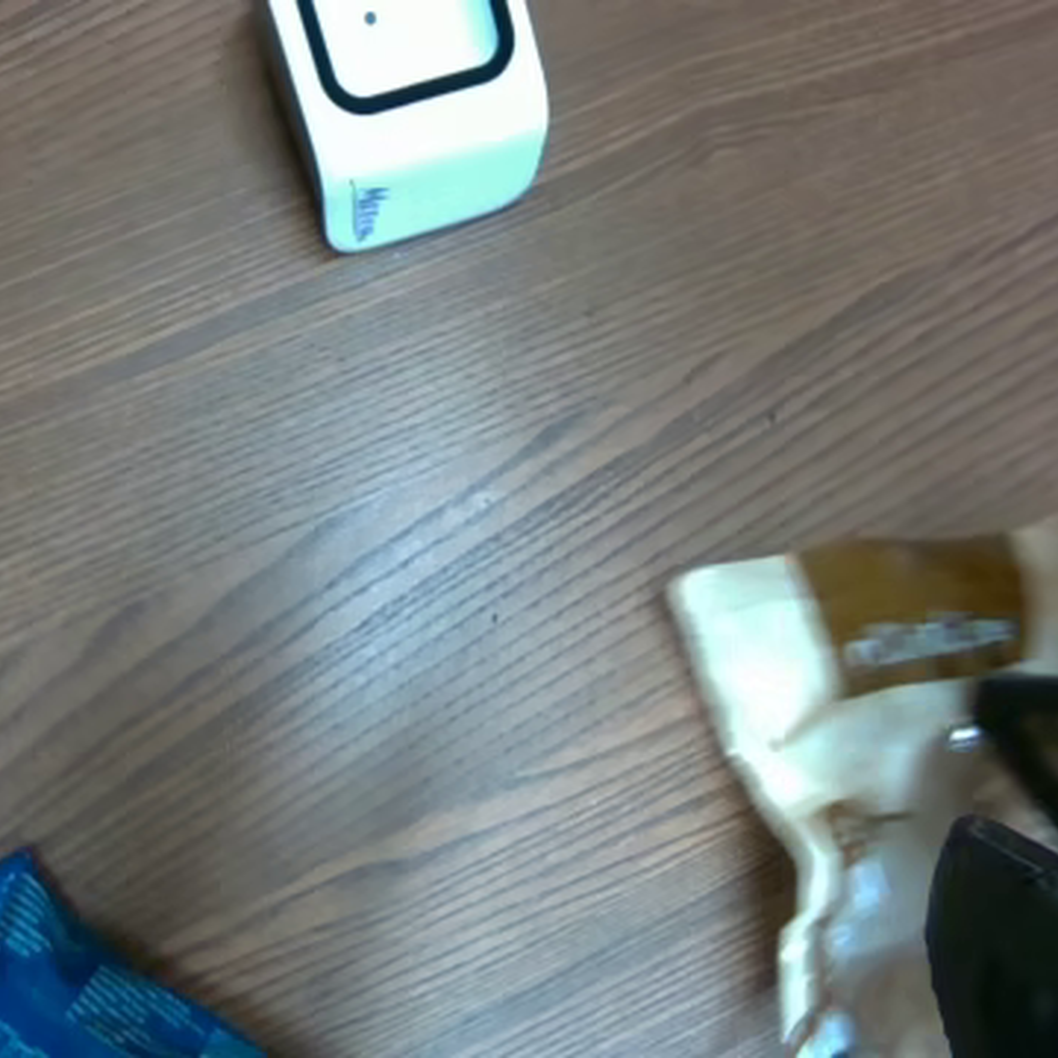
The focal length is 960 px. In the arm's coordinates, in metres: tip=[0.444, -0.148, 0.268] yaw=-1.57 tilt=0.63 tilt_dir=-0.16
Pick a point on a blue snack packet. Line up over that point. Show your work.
Blue snack packet: pixel (33, 997)
Where the gripper would land: (326, 737)
Gap right in the image ≈ -0.093 m
Gap up in the image ≈ -0.080 m
Image right, in the arm's axes = (cos(yaw), sin(yaw)) = (cos(-1.57), sin(-1.57)) = (0.001, -1.000)
Image up, in the arm's axes = (-sin(yaw), cos(yaw)) = (1.000, 0.001)
Move = gap right × image right + gap up × image up = -0.093 × (0.001, -1.000) + (-0.080) × (1.000, 0.001) = (-0.080, 0.093) m
Target = tip + move = (0.444, -0.148) + (-0.080, 0.093) = (0.364, -0.055) m
Distance to move = √((-0.080)² + 0.093²) = 0.123 m
Lined up already (within 0.02 m)? 0.123 ≥ 0.02, so no
